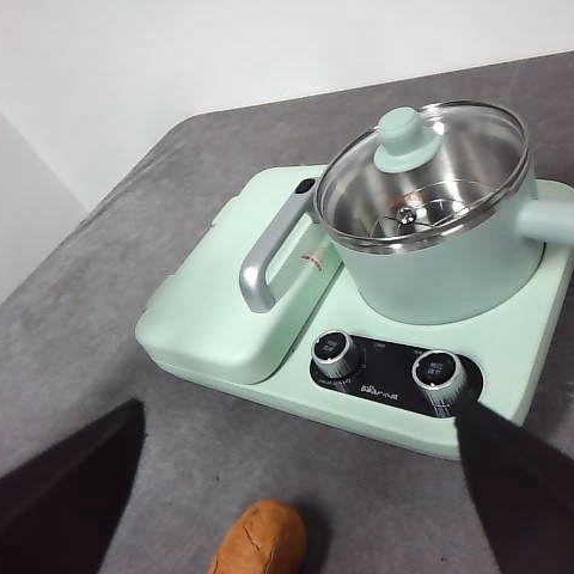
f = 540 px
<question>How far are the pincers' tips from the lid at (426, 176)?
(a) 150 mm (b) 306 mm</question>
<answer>b</answer>
